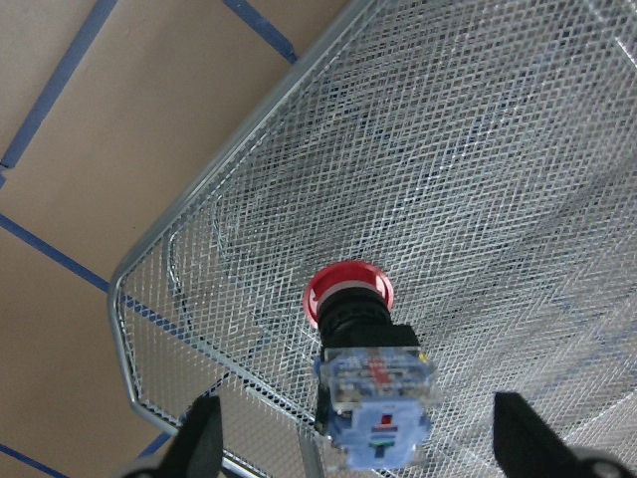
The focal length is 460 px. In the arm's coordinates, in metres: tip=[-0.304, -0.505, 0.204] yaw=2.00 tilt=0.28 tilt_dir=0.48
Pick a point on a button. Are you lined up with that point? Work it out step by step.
Button: at (366, 383)
Where the gripper would land: (354, 405)
Offset right in the image ≈ 0.004 m
Offset up in the image ≈ 0.009 m
Image right, in the arm's axes = (cos(yaw), sin(yaw)) = (cos(2.00), sin(2.00)) = (-0.416, 0.909)
Image up, in the arm's axes = (-sin(yaw), cos(yaw)) = (-0.909, -0.416)
Move = offset right * image right + offset up * image up = 0.004 * (-0.416, 0.909) + 0.009 * (-0.909, -0.416) = (-0.010, 0.000) m
Goal = tip + move = (-0.304, -0.505) + (-0.010, 0.000) = (-0.314, -0.505) m
Distance to move = sqrt((-0.010)^2 + 0.000^2) = 0.010 m
Lined up (within 0.02 m)? 0.010 < 0.02, so yes
